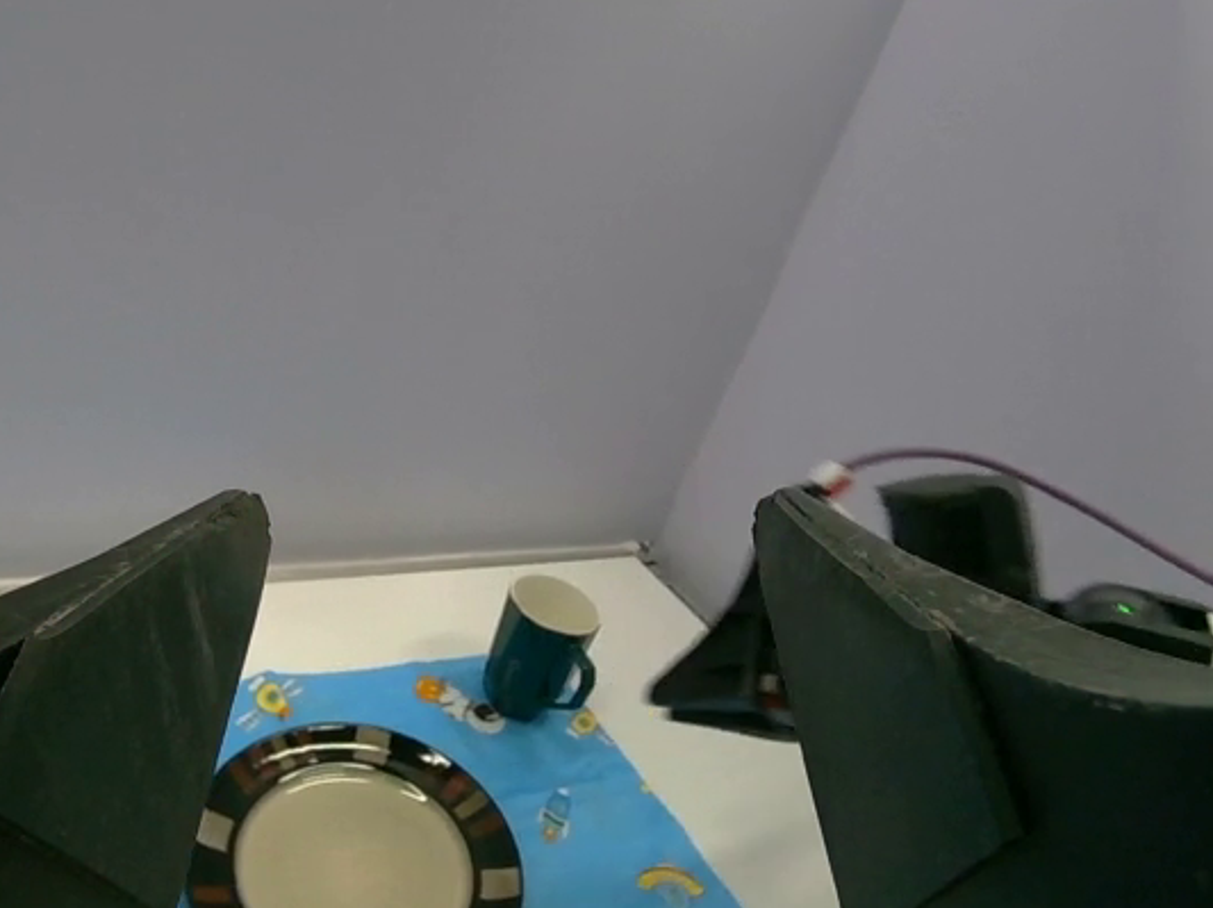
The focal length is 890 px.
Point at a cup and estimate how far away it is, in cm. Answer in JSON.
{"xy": [547, 631], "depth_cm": 73.1}
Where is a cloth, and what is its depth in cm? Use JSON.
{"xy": [613, 865], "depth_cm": 66.7}
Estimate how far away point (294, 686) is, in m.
0.720
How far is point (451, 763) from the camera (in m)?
0.668
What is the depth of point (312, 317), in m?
0.760
